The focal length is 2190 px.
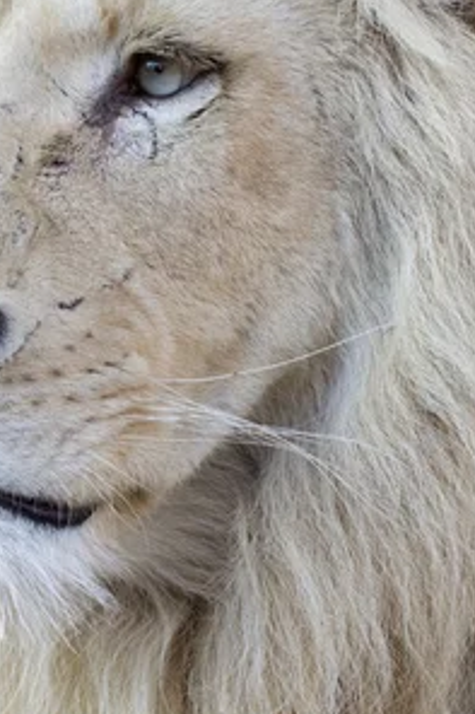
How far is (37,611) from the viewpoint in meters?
1.93

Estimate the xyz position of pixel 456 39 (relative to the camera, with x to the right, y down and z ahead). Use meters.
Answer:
(0.20, -0.29, 2.02)

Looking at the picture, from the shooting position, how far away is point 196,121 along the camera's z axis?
1985mm

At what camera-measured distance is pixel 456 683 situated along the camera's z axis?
6.66ft

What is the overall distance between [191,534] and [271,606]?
0.10 meters

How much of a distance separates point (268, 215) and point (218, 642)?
41cm

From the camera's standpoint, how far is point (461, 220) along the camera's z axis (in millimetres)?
1987

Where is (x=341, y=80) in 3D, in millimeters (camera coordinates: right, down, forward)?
(96, -256, 2032)

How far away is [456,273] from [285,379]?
0.62 feet

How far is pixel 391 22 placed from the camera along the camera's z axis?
2015 mm

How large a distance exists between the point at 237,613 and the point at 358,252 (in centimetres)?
36

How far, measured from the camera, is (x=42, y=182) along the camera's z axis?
1.96 m

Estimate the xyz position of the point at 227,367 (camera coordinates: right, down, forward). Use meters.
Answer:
(-0.01, 0.01, 1.97)

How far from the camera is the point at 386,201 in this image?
2012 mm

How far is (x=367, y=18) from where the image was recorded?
204cm

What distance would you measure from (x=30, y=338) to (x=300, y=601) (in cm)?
38

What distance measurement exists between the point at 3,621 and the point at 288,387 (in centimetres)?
35

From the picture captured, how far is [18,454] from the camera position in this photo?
1.83 meters
